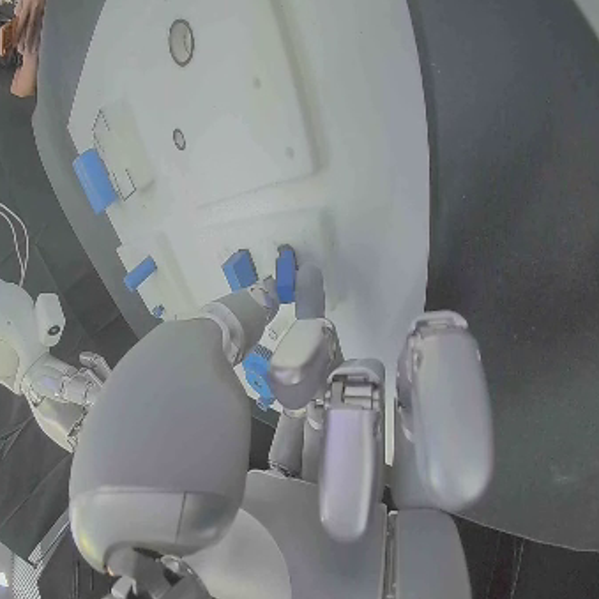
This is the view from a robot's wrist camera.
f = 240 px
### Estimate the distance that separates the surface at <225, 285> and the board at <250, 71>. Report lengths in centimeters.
about 13.6 cm

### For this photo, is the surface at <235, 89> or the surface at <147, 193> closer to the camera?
the surface at <235, 89>

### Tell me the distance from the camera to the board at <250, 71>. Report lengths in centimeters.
about 9.6 cm

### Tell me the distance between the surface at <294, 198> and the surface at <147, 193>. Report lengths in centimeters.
about 16.2 cm

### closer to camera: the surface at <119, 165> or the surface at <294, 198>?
the surface at <294, 198>

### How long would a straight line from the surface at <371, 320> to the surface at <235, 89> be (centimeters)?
about 12.7 cm

